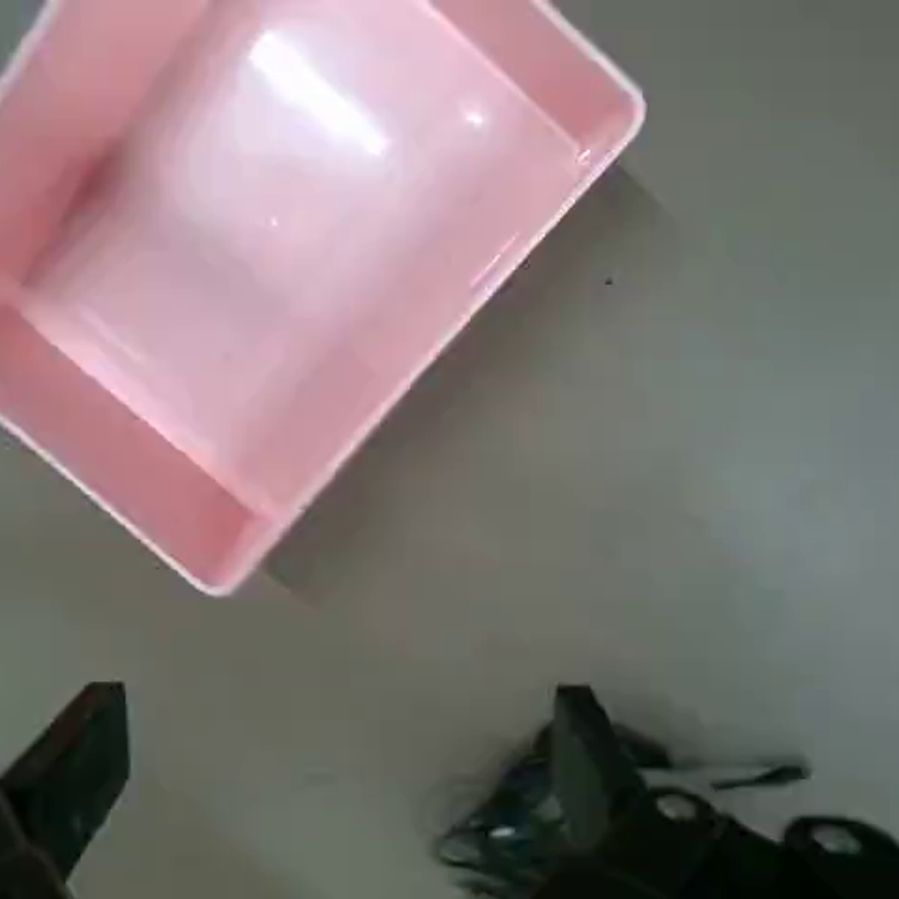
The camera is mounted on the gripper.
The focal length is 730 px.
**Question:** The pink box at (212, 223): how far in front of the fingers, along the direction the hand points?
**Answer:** 0.305 m

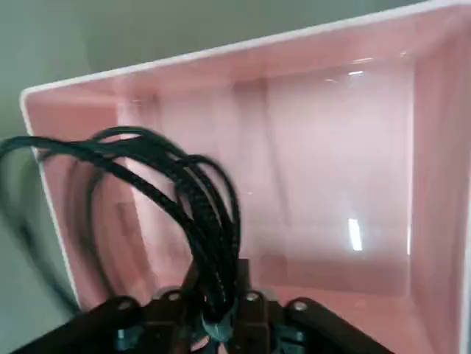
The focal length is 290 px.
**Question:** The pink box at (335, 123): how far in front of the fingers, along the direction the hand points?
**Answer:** 0.114 m

